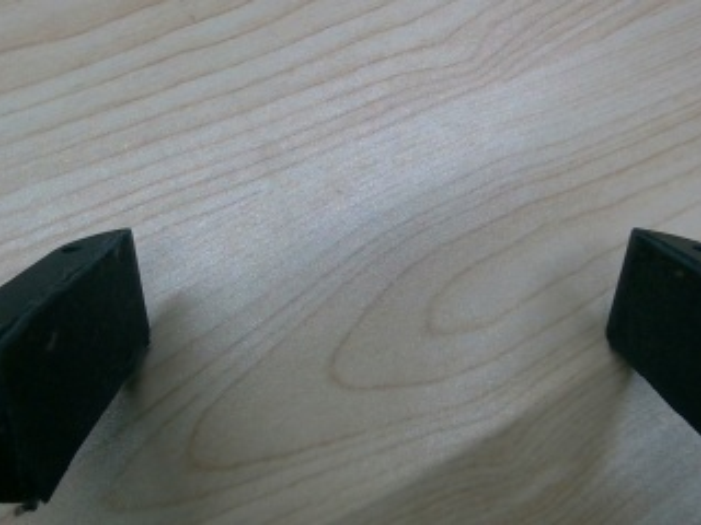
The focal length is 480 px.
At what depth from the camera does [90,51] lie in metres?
0.124

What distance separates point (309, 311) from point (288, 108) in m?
0.053

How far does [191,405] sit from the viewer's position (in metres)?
0.093

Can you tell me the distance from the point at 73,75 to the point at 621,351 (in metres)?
0.145

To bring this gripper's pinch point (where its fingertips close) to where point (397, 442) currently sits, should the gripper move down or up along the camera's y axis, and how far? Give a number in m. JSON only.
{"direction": "down", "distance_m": 0.033}

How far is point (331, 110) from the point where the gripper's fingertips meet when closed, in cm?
4.3

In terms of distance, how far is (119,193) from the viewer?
10.9 centimetres

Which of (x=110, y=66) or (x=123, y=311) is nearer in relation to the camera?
(x=123, y=311)

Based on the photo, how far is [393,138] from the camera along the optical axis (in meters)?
0.115

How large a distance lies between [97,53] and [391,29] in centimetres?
7.8

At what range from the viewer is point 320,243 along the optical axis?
10.6 centimetres

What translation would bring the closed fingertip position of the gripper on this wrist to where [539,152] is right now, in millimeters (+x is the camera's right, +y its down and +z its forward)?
(37, -29, 2)

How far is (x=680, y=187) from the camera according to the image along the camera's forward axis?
0.111 m

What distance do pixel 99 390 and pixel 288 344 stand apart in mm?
37

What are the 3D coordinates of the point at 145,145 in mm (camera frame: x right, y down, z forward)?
(-50, -28, 114)

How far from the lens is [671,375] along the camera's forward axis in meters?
0.076

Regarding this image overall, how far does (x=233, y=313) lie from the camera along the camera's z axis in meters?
0.100

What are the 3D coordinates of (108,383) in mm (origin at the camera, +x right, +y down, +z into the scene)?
(-38, 19, 73)

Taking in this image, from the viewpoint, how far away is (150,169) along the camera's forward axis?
11.2 cm

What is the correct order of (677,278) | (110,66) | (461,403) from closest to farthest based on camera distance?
(677,278)
(461,403)
(110,66)

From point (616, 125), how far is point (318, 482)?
10.8cm

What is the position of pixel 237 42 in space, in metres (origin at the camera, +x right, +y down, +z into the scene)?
(-0.030, -0.059, 0.126)

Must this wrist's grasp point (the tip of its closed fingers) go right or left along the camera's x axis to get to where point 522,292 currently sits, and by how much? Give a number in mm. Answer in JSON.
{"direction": "right", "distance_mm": 29}

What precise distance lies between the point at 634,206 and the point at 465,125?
4.3 centimetres

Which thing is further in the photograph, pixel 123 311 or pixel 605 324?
pixel 605 324

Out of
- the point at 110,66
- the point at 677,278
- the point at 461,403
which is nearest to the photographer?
the point at 677,278
